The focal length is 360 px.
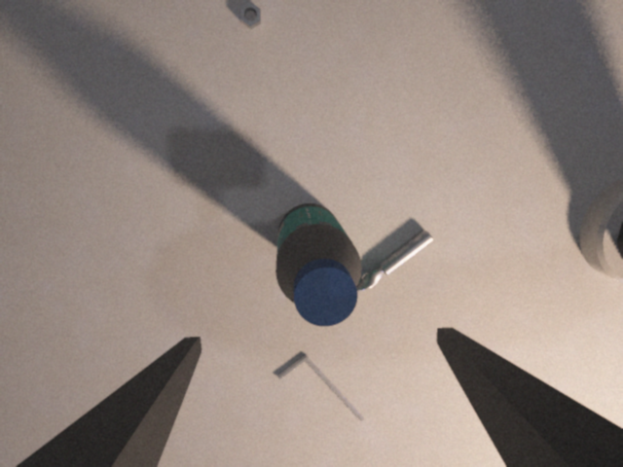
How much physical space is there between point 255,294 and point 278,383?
87 millimetres

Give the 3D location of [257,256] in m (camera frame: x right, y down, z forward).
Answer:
(-0.043, 0.018, 0.289)

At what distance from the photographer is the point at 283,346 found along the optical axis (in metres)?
0.311

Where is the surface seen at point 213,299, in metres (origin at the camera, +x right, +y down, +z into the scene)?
(-0.079, 0.053, 0.296)

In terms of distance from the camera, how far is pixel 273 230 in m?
0.285

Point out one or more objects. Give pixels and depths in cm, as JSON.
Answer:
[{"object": "nut", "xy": [250, 8], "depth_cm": 24.2}, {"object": "bottle", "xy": [317, 265], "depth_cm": 17.1}, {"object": "hex key", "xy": [324, 379], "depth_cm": 31.7}]

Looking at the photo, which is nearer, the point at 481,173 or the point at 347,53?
the point at 347,53

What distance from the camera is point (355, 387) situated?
326 millimetres

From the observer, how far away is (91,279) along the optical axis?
0.934ft

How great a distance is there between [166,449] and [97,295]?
0.156 metres

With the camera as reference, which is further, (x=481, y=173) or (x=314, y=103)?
(x=481, y=173)

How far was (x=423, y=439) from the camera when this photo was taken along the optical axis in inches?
13.60

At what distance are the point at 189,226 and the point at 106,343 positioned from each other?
4.84 inches

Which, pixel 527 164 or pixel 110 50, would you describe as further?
pixel 527 164

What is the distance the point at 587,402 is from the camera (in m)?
0.348

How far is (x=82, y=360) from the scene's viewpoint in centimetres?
30.1

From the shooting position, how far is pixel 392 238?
294mm
